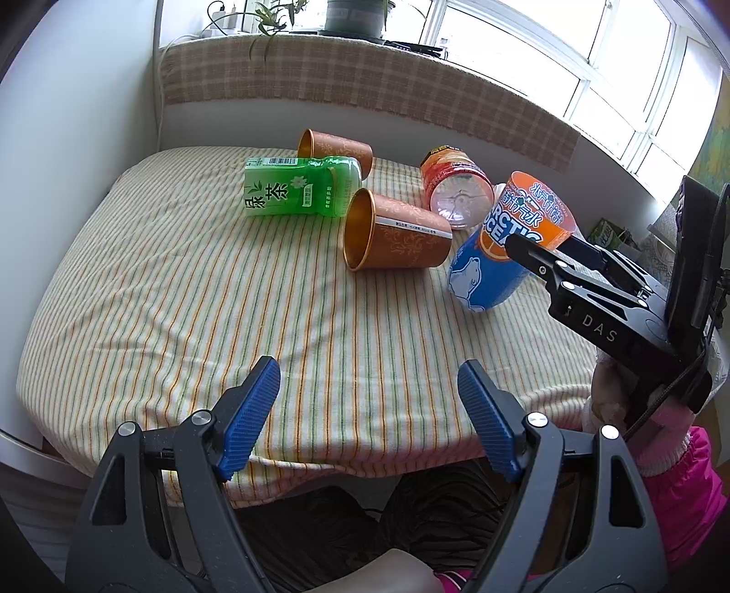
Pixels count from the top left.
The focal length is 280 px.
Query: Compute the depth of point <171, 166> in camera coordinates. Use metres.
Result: 0.321 metres
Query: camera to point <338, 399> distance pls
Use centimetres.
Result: 17.8 centimetres
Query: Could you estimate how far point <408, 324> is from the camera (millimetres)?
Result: 232 millimetres
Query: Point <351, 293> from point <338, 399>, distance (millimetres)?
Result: 94 millimetres
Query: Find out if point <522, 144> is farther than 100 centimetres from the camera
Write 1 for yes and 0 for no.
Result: 0
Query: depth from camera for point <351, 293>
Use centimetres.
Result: 23.9 centimetres
